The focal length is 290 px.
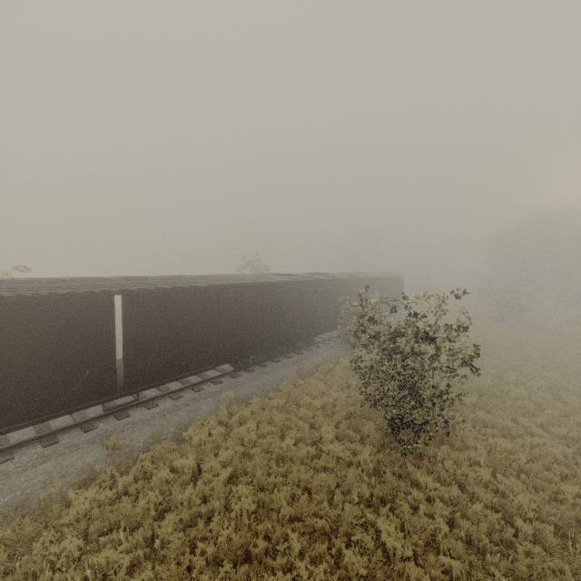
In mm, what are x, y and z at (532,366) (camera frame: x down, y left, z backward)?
(4770, -15225, -18281)

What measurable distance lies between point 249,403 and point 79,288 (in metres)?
7.89

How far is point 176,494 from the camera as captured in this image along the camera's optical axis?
7.51 meters

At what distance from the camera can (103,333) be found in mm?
9227

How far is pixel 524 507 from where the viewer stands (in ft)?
25.1

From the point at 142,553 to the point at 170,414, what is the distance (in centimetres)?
513

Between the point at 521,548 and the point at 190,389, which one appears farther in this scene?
the point at 190,389

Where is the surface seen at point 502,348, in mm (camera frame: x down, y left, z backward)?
(4614, -16965, -23250)

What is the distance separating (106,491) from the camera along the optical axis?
7.55m

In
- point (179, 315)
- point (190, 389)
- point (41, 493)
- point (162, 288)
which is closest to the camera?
point (41, 493)

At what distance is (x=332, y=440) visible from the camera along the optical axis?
34.6ft

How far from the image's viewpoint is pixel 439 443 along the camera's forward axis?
1044 cm

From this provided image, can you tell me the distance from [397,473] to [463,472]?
222cm

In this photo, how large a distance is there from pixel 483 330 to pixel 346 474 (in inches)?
976

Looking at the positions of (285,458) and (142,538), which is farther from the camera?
(285,458)

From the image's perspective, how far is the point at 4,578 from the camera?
18.1 ft

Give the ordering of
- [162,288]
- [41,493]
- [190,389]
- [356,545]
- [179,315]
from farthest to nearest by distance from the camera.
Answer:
[190,389] → [179,315] → [162,288] → [41,493] → [356,545]

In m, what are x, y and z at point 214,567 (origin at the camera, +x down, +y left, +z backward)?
(5.98, 1.63, -6.26)

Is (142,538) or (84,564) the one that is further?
(142,538)

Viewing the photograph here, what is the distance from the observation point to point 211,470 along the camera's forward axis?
8.95 m
